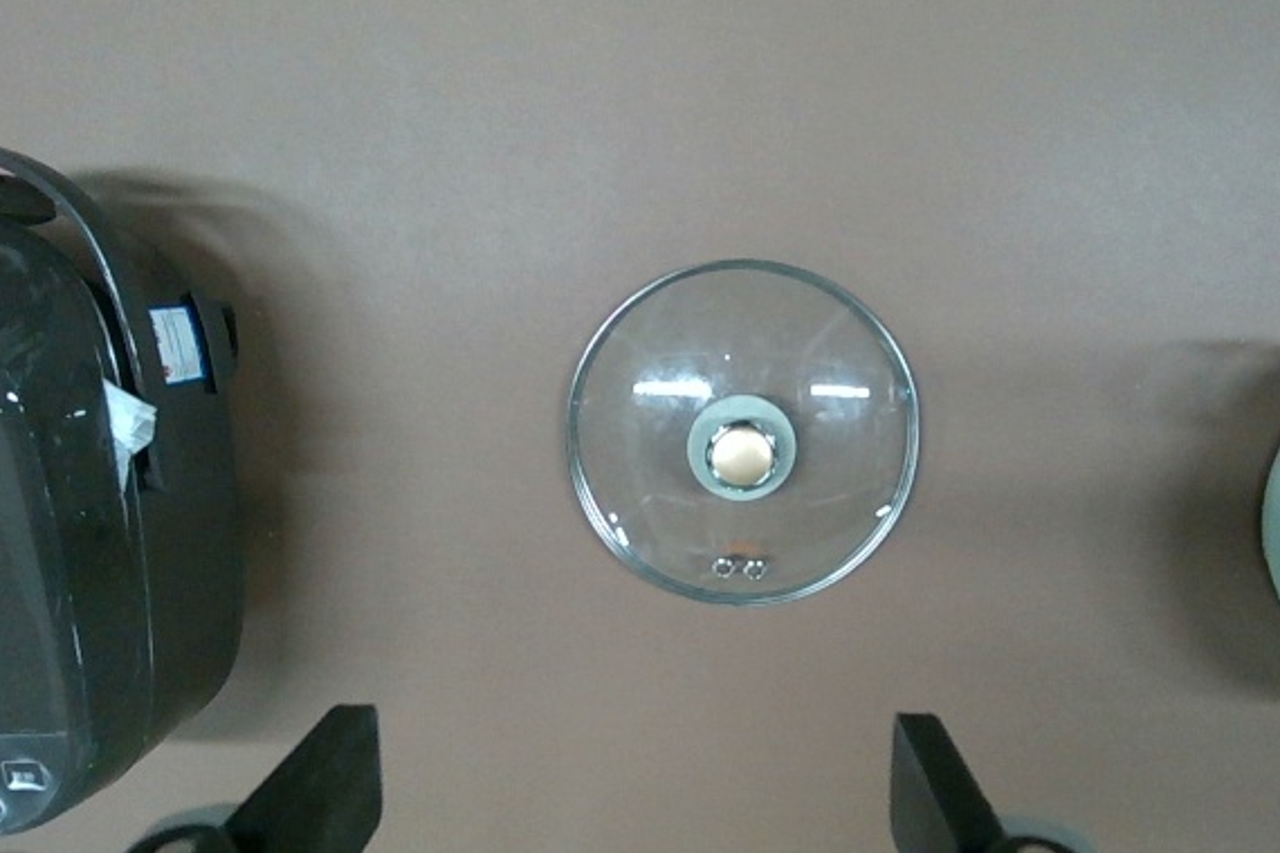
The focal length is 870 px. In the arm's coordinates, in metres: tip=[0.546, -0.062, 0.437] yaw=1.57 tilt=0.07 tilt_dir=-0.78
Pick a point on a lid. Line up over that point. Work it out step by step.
Lid: at (746, 429)
Where the gripper would land: (707, 440)
Gap right in the image ≈ 0.026 m
Gap up in the image ≈ 0.008 m
Image right, in the arm's axes = (cos(yaw), sin(yaw)) = (cos(1.57), sin(1.57)) = (0.001, 1.000)
Image up, in the arm's axes = (-sin(yaw), cos(yaw)) = (-1.000, 0.001)
Move = gap right · image right + gap up · image up = 0.026 · (0.001, 1.000) + 0.008 · (-1.000, 0.001) = (-0.008, 0.026) m
New position = tip + move = (0.546, -0.062) + (-0.008, 0.026) = (0.538, -0.036) m
Length of the move = √((-0.008)² + 0.026²) = 0.027 m
Lined up already (within 0.02 m)? 0.027 ≥ 0.02, so no
